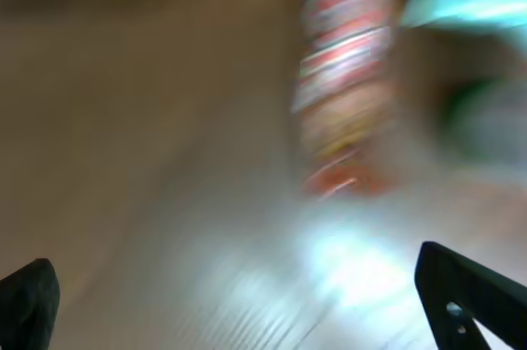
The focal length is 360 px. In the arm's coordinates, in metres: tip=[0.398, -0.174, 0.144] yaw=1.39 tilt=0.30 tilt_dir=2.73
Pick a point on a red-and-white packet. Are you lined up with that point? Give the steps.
Red-and-white packet: at (345, 78)
Spot straight below the gripper: (212, 170)
Error right in the picture ≈ 0.092 m
Error up in the picture ≈ 0.065 m
Picture right, in the arm's axes = (cos(yaw), sin(yaw)) = (cos(1.39), sin(1.39)) = (0.180, 0.984)
Picture up, in the arm's axes = (-sin(yaw), cos(yaw)) = (-0.984, 0.180)
Move = error right × picture right + error up × picture up = 0.092 × (0.180, 0.984) + 0.065 × (-0.984, 0.180) = (-0.047, 0.102) m
New position = tip + move = (0.398, -0.174) + (-0.047, 0.102) = (0.351, -0.072) m
Length of the move = √((-0.047)² + 0.102²) = 0.112 m
Lined up (within 0.02 m)? 0.112 ≥ 0.02, so no
